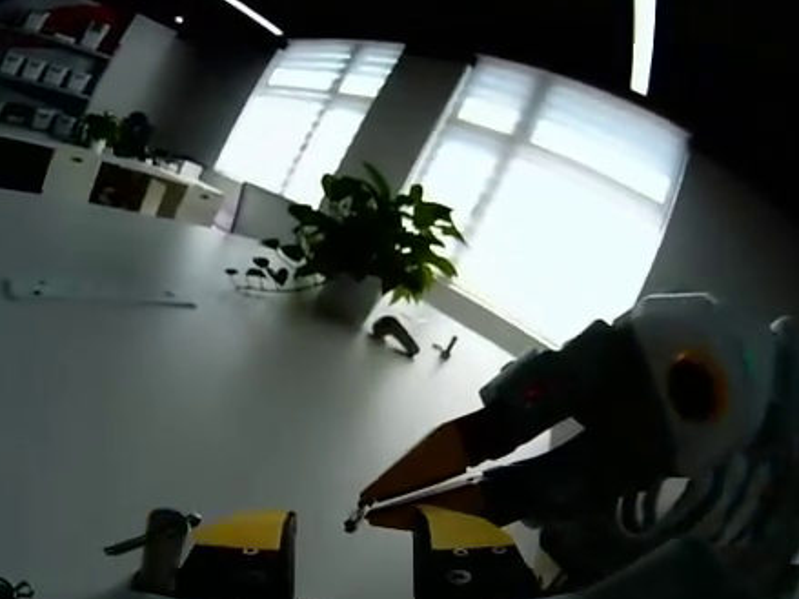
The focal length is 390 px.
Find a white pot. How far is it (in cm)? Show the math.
Pixel: (346, 299)
Endpoints: (322, 288), (374, 305)
Size in pixels = √((374 - 322)² + (305 - 288)²) = 55 px
Real size ≈ 12.7 cm
Distance = focal length × real size / size in pixels = 390 × 12.7 / 55 = 90.1 cm
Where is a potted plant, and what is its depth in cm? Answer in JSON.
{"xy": [370, 243], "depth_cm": 82.9}
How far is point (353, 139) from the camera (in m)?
2.816
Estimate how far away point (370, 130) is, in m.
2.737
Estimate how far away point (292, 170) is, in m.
3.293
